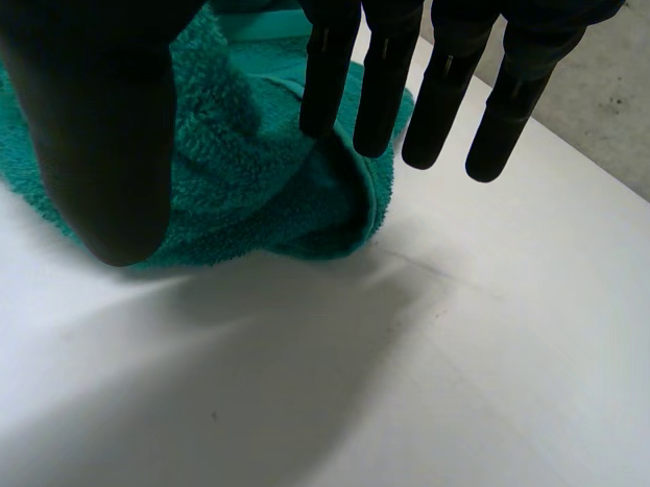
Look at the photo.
<question>i need the depth for point (583, 416)</question>
<answer>198 millimetres</answer>
<question>For point (614, 127) and point (620, 240), how much farther from the camera is the first?</question>
<answer>170 millimetres</answer>
<question>So how far away from us is point (608, 454) in this picture?</question>
<answer>187 millimetres</answer>
<question>From the camera's point of view, is point (542, 204) or point (330, 346) farther away?</question>
<answer>point (542, 204)</answer>
<question>At what distance from the camera does point (446, 340) appear?</question>
<answer>195 millimetres</answer>
